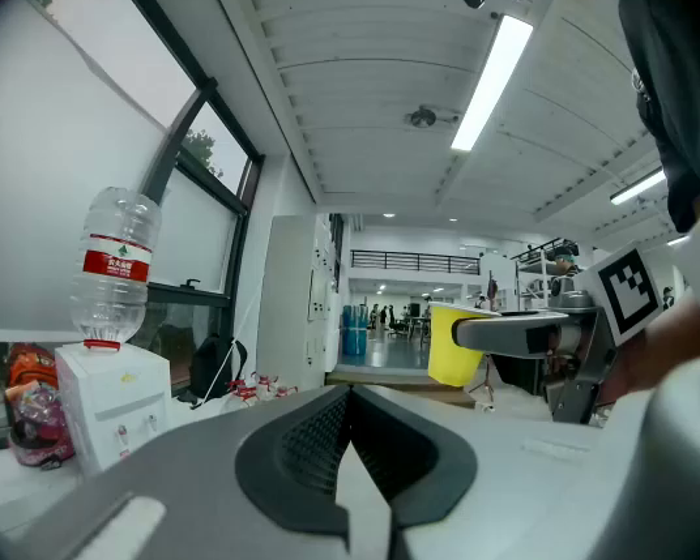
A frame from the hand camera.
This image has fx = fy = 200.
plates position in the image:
not in this picture
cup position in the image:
(449, 346)
